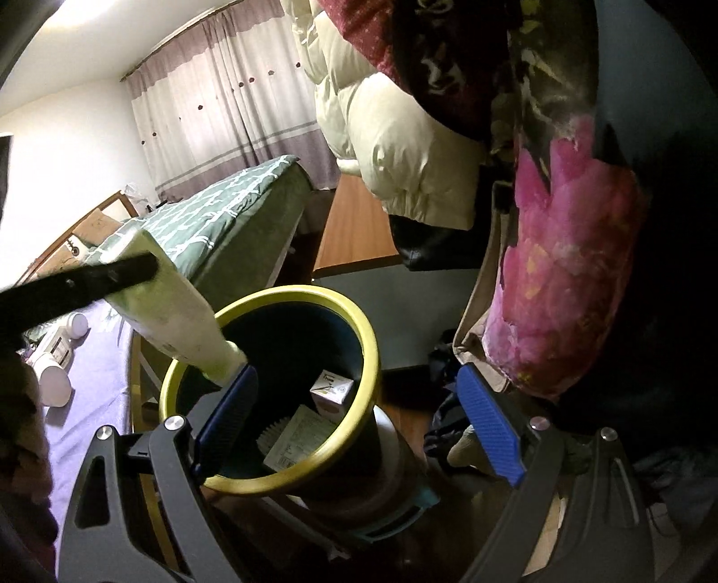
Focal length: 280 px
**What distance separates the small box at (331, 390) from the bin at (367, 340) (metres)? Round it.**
Approx. 0.15 metres.

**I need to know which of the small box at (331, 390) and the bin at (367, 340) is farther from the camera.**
The small box.

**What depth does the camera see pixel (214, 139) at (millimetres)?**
Approx. 2475 millimetres.

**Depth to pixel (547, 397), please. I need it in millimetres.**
Approx. 134 millimetres.

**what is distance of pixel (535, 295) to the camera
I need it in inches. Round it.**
Approx. 4 inches.

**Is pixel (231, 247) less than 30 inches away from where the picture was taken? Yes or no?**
No.

